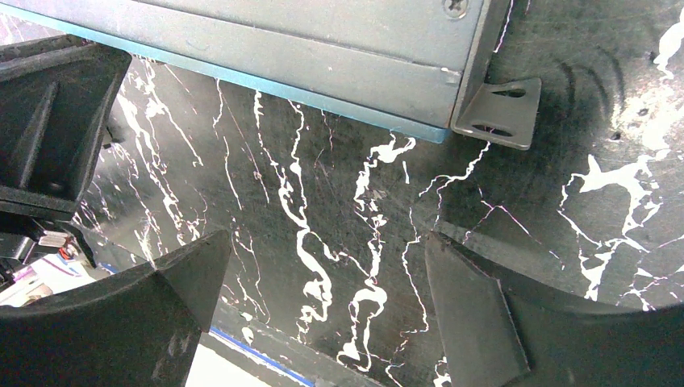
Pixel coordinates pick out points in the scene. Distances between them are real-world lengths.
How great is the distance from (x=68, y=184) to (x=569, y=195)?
0.218 metres

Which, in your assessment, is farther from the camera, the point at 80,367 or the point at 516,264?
the point at 516,264

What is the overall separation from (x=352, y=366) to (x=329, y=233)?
135 mm

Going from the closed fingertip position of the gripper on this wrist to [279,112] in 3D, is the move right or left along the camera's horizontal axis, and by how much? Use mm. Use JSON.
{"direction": "left", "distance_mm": 24}

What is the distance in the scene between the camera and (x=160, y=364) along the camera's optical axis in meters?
0.092

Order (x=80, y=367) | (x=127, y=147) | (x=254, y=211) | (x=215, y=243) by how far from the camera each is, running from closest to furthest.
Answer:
(x=80, y=367), (x=215, y=243), (x=254, y=211), (x=127, y=147)

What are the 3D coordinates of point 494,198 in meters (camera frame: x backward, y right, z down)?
(-0.146, 0.063, 0.001)

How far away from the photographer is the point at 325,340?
278 millimetres

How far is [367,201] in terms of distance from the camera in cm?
18.0

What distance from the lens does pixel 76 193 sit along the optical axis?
162 mm

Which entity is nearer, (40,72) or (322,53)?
(322,53)

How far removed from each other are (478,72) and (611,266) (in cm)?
9.9

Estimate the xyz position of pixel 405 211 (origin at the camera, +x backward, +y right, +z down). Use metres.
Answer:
(-0.172, 0.031, 0.007)

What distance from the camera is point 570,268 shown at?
145 mm

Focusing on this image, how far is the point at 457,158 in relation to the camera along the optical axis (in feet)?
0.472

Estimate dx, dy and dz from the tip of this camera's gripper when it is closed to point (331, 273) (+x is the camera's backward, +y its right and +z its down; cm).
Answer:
(-7.8, 0.0, 3.2)

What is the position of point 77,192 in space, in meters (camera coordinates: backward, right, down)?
(-0.163, -0.125, -0.002)

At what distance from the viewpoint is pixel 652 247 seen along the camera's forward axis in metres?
0.125

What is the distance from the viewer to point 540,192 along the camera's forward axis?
0.441 feet

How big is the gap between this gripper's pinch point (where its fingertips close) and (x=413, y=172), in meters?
0.050

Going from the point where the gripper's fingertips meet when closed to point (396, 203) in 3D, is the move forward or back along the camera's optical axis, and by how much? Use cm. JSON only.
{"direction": "forward", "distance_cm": 2.3}

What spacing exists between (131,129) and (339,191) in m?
0.173

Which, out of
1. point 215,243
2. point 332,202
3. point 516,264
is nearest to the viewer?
point 215,243

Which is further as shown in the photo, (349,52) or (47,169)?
(47,169)

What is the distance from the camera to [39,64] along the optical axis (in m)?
0.144

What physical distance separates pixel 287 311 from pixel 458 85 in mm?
241

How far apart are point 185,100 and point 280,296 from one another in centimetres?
15.8
